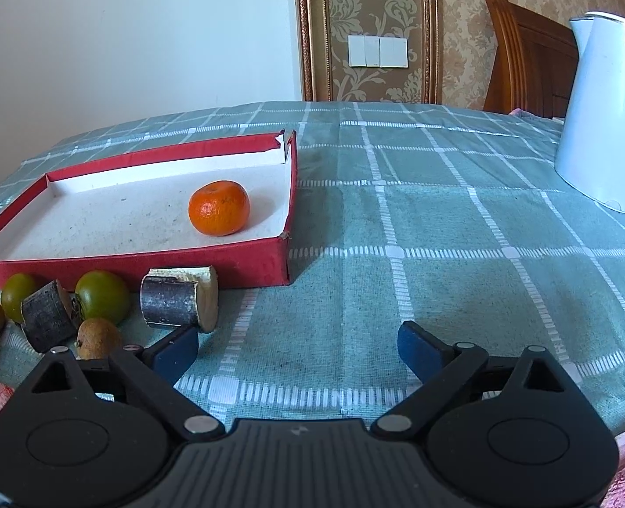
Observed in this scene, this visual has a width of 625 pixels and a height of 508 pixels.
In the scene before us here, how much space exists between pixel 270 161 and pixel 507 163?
28.7 cm

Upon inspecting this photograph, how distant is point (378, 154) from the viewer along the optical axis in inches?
14.16

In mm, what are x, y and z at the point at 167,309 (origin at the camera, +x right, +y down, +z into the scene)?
(-70, 27, 148)

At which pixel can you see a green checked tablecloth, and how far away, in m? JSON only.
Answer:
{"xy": [433, 219], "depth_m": 0.248}

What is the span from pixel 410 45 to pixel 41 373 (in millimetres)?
993

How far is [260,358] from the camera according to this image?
0.15 meters

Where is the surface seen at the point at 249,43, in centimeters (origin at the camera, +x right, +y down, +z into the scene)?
(-16.6, -57.4, 75.1)

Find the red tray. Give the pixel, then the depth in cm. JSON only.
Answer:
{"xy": [125, 264], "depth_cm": 16.9}

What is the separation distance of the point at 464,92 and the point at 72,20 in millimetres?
1243

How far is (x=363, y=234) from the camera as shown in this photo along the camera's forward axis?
23.3 cm

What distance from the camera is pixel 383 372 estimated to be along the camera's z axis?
144mm

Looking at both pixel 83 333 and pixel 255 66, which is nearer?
pixel 83 333

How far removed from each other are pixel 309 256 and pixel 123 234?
0.530ft

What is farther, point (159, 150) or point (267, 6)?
point (267, 6)

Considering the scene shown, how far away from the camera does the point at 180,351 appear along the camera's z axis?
11.0 centimetres

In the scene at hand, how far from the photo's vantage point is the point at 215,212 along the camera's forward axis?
22.0 cm

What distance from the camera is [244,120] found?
509mm

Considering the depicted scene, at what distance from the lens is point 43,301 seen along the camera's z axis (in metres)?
0.14
